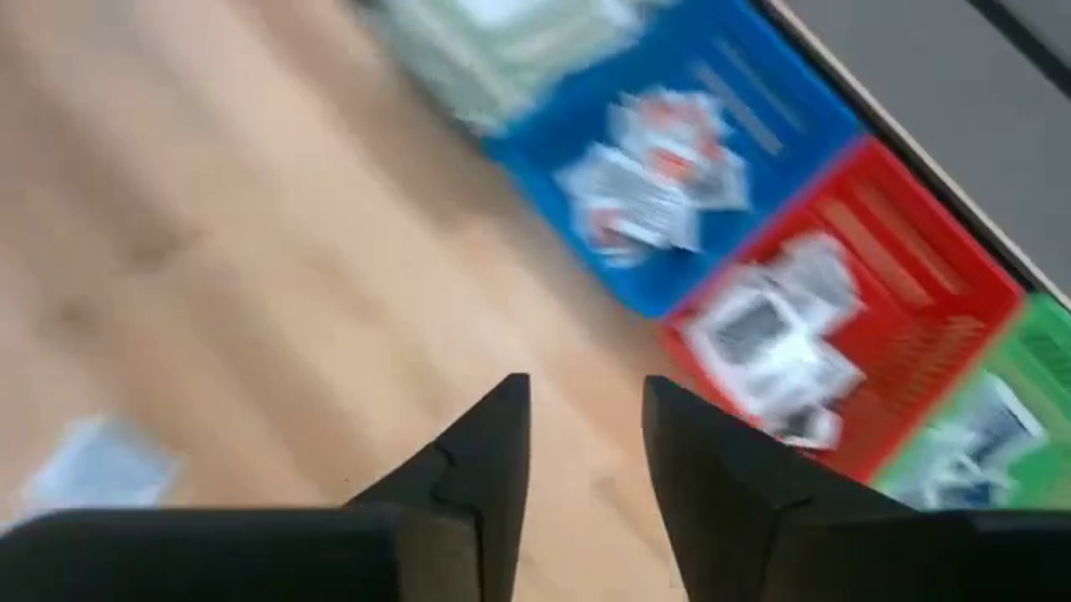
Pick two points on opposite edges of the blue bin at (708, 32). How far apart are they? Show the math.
Real size: about 15.0 cm
Opposite edges: (564, 238), (784, 38)
Size in pixels = sqrt((784 - 564)^2 + (238 - 38)^2) = 297 px
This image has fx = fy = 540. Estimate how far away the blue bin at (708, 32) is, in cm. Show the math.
Depth = focal length * real size / size in pixels = 540 * 15.0 / 297 = 27.3 cm
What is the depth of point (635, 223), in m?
0.289
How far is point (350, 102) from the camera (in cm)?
30.1
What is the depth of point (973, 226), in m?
0.309
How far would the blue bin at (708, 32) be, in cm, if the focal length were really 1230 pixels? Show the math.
Depth = focal length * real size / size in pixels = 1230 * 15.0 / 297 = 62.1 cm
